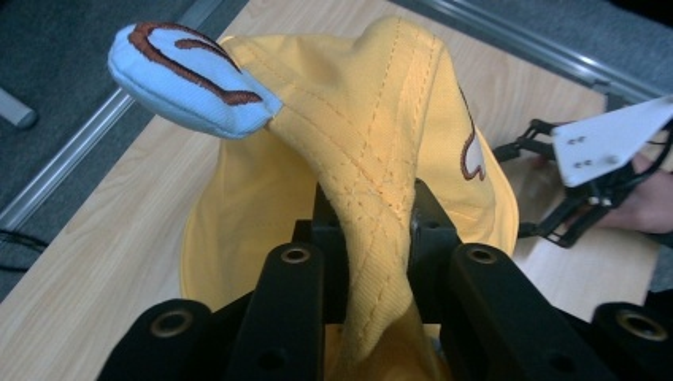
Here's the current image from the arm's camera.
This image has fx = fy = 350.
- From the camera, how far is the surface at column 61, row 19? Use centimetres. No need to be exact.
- Looks like 127 centimetres.
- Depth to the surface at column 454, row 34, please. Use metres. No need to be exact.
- 0.47 metres.
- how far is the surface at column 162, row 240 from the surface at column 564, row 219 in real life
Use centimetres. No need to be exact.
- Roughly 42 centimetres.
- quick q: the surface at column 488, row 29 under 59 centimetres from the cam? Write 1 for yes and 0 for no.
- 0
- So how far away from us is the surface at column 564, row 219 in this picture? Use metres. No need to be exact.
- 0.33 metres or so.
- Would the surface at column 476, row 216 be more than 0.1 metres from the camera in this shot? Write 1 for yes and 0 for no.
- 1
